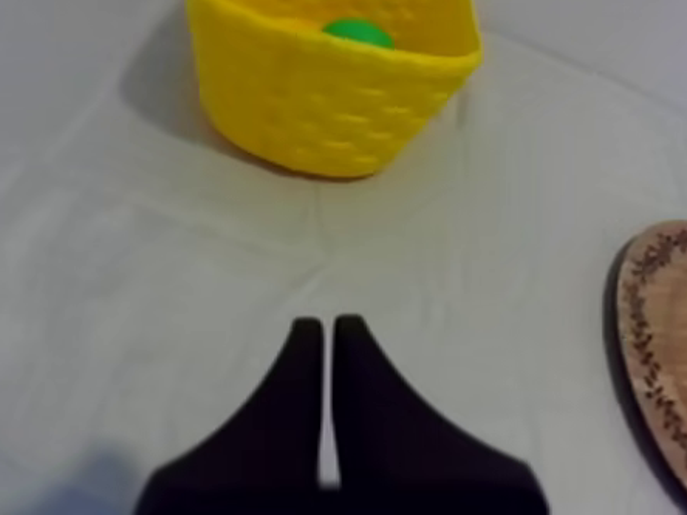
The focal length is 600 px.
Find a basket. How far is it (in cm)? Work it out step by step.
Pixel: (327, 90)
Endpoints: (195, 56), (480, 56)
Apparent size = 480 - 195 = 285 px
True size ≈ 18.0 cm
Depth = focal length · true size / apparent size = 600 · 18.0 / 285 = 37.9 cm
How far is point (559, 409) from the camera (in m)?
0.330
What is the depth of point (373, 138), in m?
0.384
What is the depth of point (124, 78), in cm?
45.1
